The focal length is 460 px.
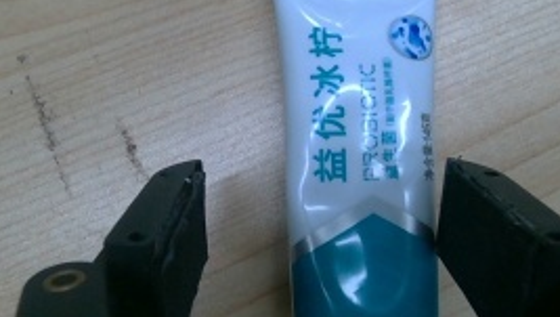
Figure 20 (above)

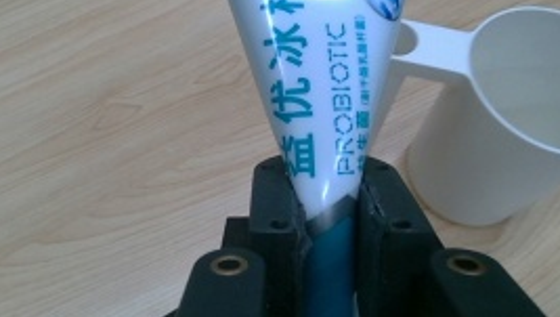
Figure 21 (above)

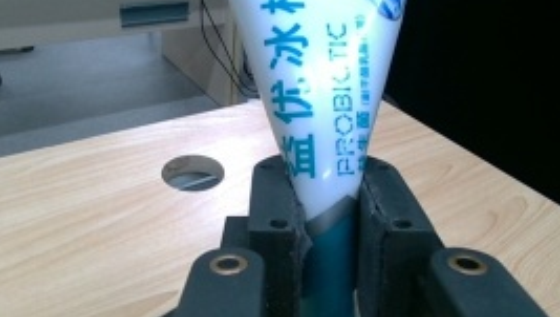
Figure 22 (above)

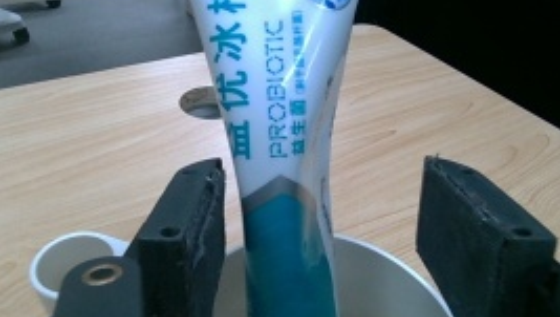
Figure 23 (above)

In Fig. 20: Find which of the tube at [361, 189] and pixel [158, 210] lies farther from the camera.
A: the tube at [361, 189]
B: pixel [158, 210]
A
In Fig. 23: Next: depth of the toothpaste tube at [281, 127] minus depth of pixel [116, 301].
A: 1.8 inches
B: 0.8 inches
B
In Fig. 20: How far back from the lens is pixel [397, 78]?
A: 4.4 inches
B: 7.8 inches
A
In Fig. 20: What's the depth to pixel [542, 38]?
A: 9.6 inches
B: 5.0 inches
B
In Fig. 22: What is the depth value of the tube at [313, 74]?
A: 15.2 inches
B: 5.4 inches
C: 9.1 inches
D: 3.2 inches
D
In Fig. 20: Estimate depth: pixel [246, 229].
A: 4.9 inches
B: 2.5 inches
A
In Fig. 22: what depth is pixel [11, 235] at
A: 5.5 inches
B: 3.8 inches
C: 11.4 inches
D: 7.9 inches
C
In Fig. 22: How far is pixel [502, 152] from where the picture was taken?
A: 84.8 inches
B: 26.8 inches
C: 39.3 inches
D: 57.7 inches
C
